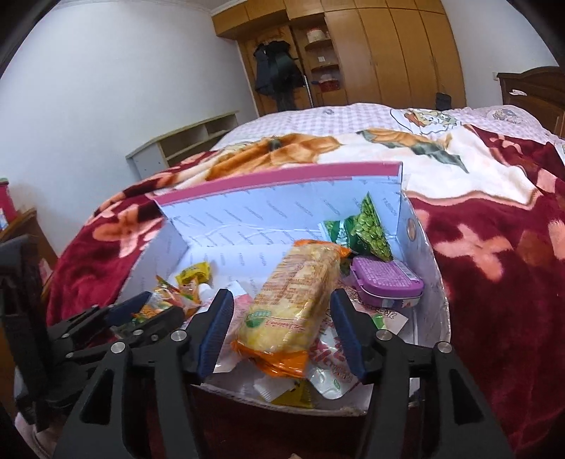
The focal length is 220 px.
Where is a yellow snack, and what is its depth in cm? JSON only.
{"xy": [277, 332], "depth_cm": 10.1}
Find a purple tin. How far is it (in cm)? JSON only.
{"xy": [383, 284], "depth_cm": 12.5}
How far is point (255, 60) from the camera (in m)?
2.522
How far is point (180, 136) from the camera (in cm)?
138.0
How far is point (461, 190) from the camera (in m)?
0.253
